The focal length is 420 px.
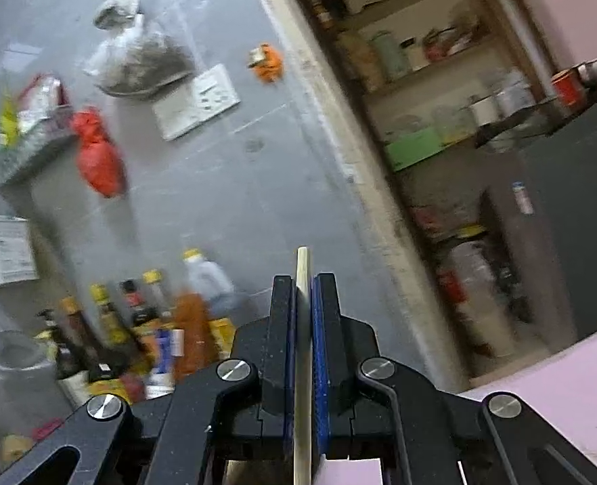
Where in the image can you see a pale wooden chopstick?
(303, 266)

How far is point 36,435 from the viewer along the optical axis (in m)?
0.679

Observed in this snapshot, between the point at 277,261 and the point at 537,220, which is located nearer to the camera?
the point at 277,261

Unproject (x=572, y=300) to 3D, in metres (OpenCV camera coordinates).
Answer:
(0.780, 0.194, 1.000)

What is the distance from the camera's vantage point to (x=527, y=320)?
62.72 inches

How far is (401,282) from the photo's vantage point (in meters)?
0.746

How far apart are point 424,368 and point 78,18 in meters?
1.083

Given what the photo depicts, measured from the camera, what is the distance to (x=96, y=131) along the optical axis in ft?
2.540

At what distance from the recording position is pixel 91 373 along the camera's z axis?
717 mm

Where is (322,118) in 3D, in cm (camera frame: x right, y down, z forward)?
(4.3, -21.6, 70.9)

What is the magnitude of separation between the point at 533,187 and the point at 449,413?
1.073m

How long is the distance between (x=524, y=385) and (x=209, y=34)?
2.501 feet

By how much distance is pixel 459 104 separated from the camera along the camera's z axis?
73.10 inches

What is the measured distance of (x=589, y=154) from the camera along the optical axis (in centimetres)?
90.0

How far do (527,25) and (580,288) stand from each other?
1.192m

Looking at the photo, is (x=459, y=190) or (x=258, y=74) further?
(x=459, y=190)

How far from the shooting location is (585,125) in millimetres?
891

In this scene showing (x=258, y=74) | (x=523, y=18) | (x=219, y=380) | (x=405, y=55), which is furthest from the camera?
(x=405, y=55)
